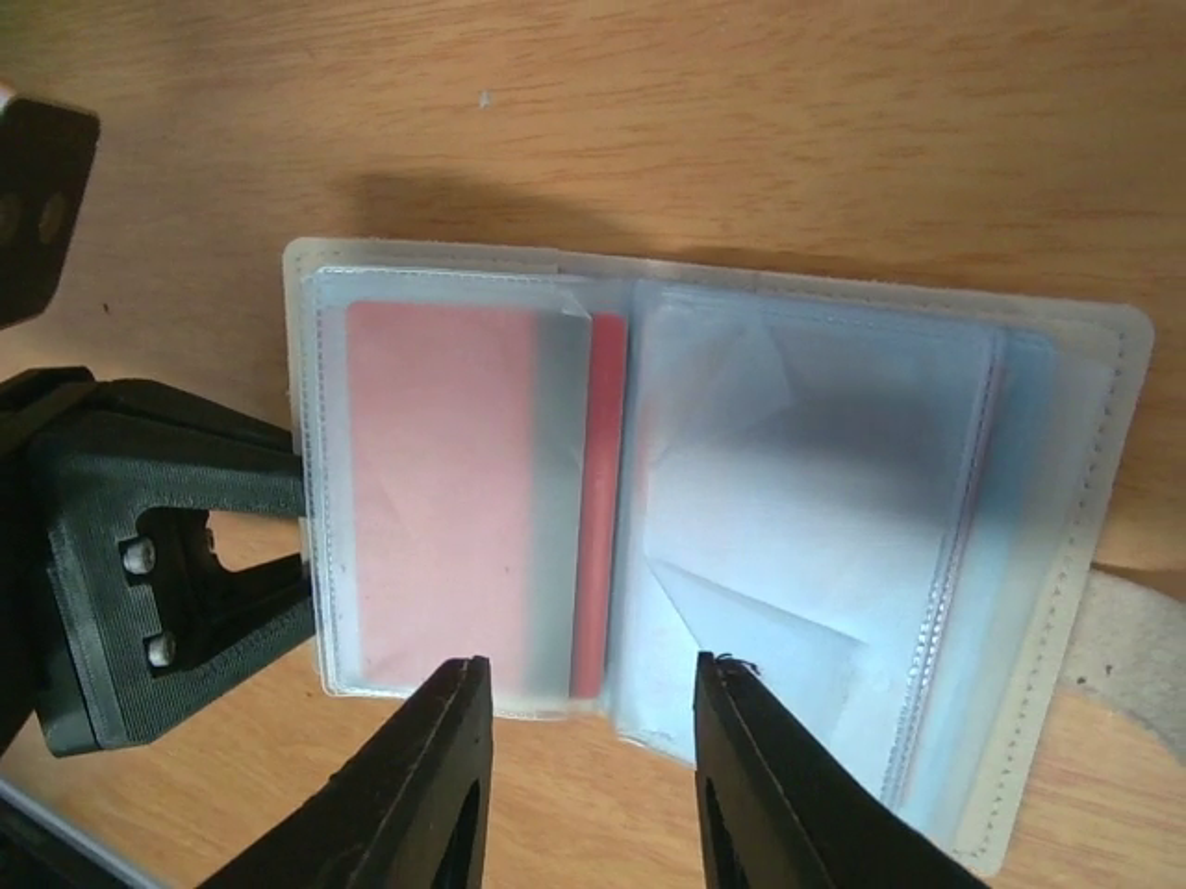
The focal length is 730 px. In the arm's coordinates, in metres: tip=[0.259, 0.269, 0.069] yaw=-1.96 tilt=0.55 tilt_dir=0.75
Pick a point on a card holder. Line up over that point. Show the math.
Card holder: at (590, 471)
Where the gripper would land: (719, 569)
Error right in the image ≈ -0.024 m
Error up in the image ≈ 0.017 m
Image right, in the arm's axes = (cos(yaw), sin(yaw)) = (cos(-1.96), sin(-1.96)) = (-0.379, -0.925)
Image up, in the arm's axes = (-sin(yaw), cos(yaw)) = (0.925, -0.379)
Move = error right · image right + error up · image up = -0.024 · (-0.379, -0.925) + 0.017 · (0.925, -0.379) = (0.025, 0.016) m
New position = tip + move = (0.259, 0.269) + (0.025, 0.016) = (0.284, 0.285) m
Distance to move = √(0.025² + 0.016²) = 0.030 m
Lined up already (within 0.02 m)? 0.030 ≥ 0.02, so no
